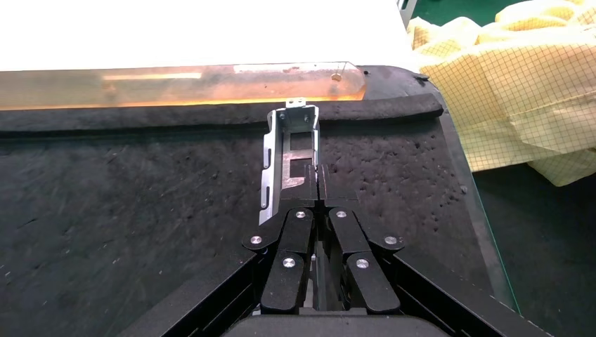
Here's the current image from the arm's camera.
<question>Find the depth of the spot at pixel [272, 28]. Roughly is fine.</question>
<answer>34 centimetres</answer>
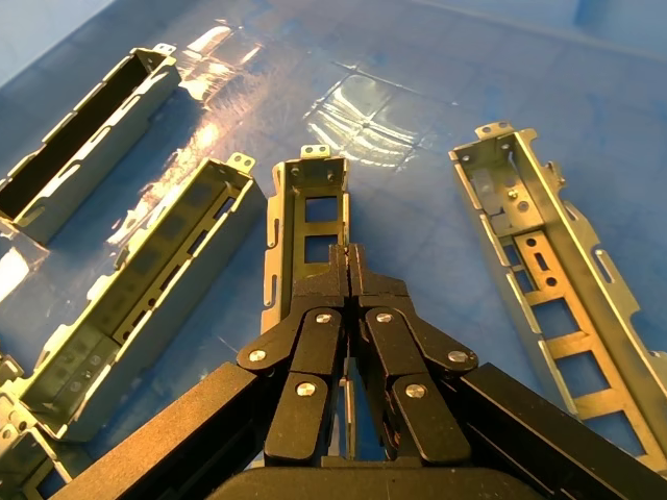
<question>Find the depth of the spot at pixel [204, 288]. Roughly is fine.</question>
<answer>20 centimetres</answer>
